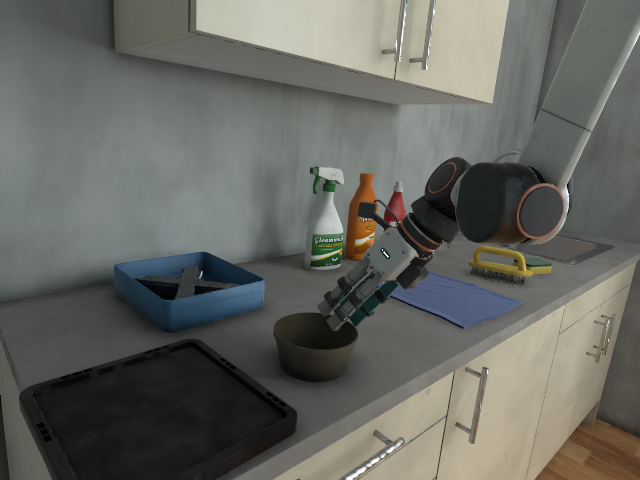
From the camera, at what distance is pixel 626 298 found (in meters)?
1.892

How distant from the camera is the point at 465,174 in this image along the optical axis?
1.587 feet

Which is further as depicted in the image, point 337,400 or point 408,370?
point 408,370

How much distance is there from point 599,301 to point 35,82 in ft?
5.860

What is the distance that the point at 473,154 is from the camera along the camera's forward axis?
1842mm

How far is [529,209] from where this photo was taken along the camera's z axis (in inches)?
16.68

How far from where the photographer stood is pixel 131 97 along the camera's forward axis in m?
0.857

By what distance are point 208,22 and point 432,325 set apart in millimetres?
651

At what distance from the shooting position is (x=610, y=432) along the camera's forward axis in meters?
2.012

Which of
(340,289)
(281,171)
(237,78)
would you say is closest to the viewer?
(340,289)

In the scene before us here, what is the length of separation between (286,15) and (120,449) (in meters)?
0.643

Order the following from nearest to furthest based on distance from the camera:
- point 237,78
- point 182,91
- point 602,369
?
point 182,91 → point 237,78 → point 602,369

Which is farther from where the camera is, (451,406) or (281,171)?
(281,171)

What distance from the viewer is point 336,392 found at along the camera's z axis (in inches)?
23.01

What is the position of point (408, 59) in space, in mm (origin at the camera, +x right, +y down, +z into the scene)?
(189, -386, 903)

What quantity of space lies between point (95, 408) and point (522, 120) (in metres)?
2.186

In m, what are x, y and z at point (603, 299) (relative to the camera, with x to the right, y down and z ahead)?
(1.058, 0.222, 1.576)

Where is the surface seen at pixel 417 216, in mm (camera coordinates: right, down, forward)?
(131, -32, 568)

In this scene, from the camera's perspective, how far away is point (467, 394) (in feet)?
2.923

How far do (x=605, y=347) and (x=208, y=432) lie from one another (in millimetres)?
1674

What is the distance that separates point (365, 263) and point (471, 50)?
29.36 inches

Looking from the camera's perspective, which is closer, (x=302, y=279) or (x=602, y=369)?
(x=302, y=279)

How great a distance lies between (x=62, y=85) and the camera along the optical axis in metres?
0.773
